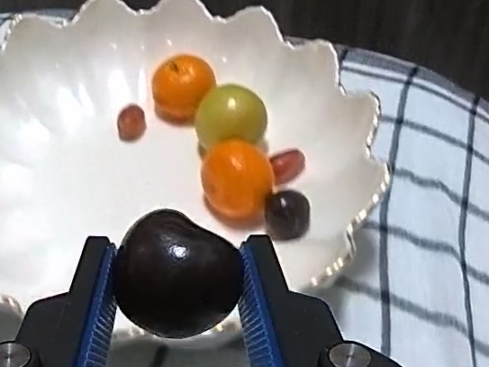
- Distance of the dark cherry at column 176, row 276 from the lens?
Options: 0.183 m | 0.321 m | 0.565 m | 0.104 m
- 0.104 m
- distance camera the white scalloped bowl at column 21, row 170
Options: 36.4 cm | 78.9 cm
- 36.4 cm
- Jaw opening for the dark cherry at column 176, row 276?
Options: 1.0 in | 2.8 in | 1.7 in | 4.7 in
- 1.0 in
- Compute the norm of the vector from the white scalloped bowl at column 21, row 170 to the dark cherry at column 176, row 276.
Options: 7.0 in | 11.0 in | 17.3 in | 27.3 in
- 11.0 in
